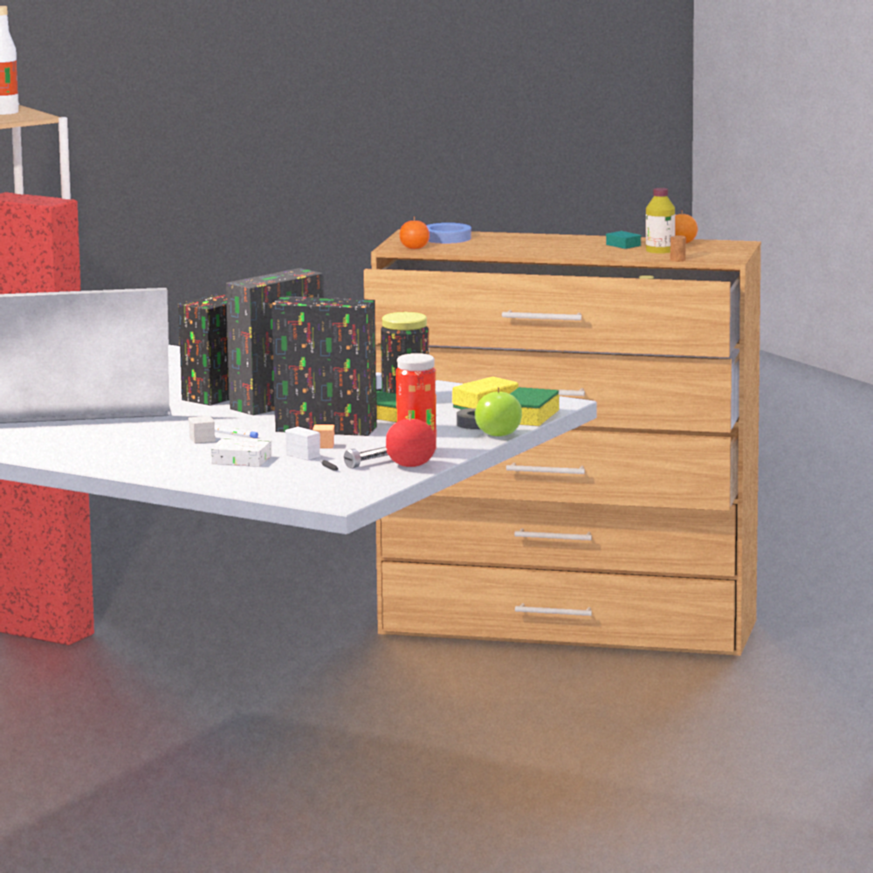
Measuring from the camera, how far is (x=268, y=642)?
7.454m

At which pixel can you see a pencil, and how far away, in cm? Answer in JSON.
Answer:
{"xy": [237, 431], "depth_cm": 553.4}

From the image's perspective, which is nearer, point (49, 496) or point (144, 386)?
point (144, 386)

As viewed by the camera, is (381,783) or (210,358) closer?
(210,358)

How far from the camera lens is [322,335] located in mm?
5495

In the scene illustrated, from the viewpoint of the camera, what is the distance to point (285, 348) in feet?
18.089

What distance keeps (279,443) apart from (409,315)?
0.380 m

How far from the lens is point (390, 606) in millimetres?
7471

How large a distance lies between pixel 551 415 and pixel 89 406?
2.498ft

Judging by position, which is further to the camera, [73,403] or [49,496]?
[49,496]

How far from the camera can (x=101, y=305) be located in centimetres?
557.5

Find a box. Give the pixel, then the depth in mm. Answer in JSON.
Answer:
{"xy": [325, 364], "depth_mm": 5506}

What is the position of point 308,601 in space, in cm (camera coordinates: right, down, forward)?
(-28.9, 37.4, 773.7)

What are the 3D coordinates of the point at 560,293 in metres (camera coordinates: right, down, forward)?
(0.258, -0.296, 7.088)

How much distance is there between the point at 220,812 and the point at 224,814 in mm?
13

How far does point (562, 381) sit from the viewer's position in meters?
7.168

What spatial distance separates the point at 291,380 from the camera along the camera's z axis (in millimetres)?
5525

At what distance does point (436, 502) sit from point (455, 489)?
116mm

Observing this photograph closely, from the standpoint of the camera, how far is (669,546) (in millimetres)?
7294
